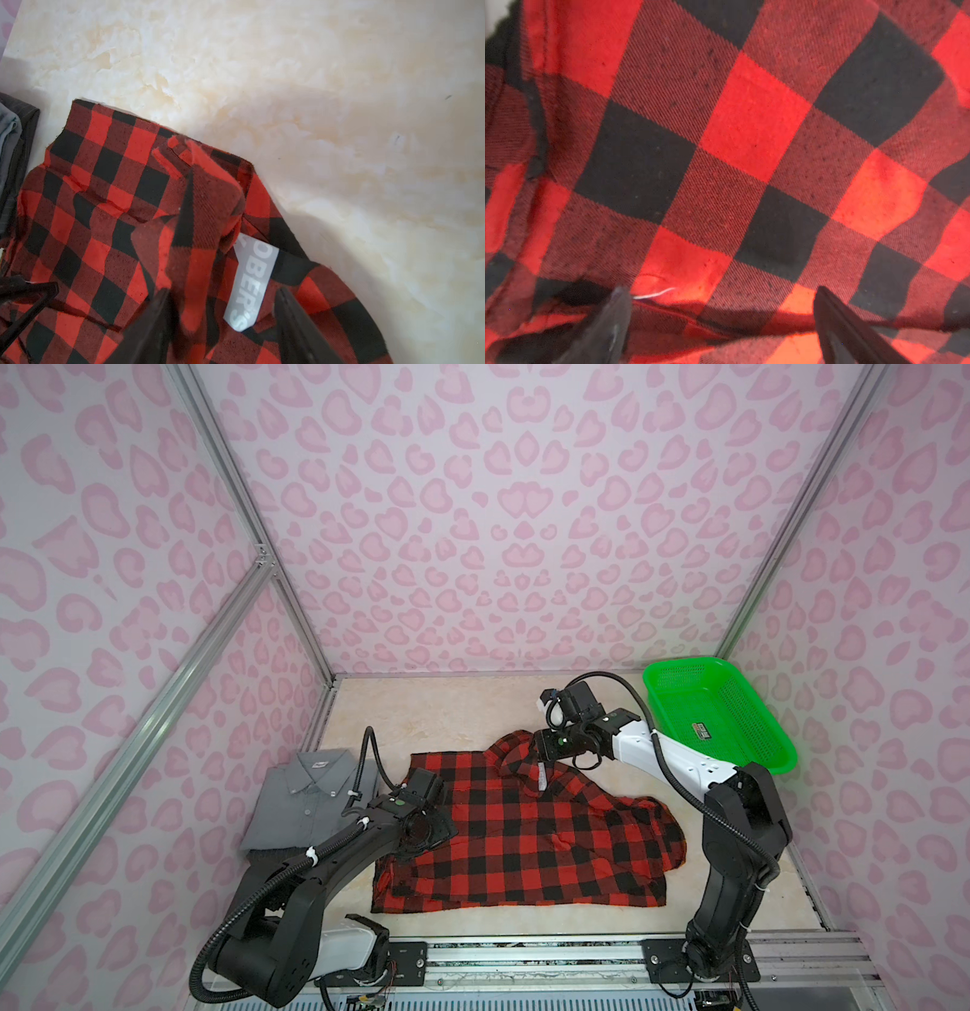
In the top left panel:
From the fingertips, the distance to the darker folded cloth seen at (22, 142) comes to 40.0 centimeters.
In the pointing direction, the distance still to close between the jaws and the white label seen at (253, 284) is 6.2 centimeters.
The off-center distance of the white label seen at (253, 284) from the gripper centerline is 3.1 centimeters to the right.
